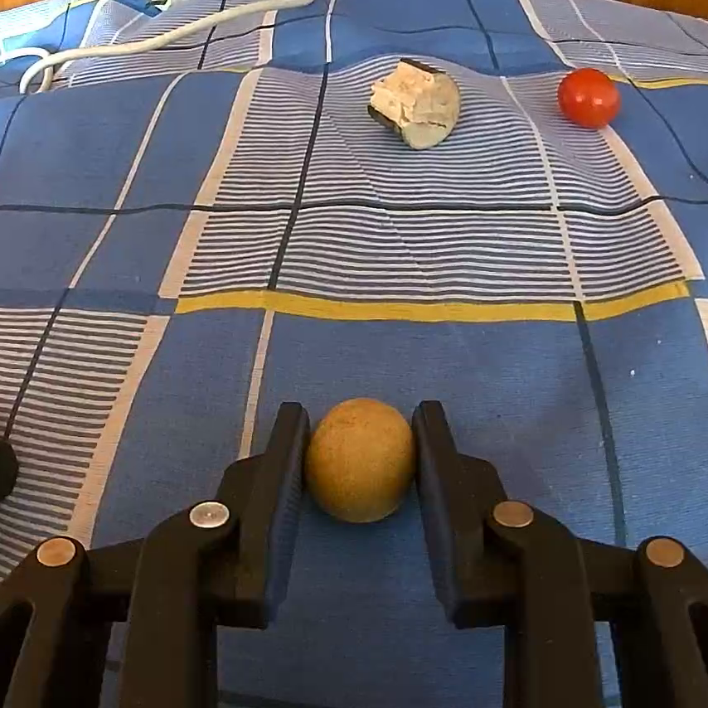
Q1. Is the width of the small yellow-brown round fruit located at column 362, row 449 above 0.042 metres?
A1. No

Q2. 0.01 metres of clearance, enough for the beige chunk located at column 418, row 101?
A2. No

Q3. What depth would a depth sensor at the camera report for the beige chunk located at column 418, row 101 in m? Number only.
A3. 0.187

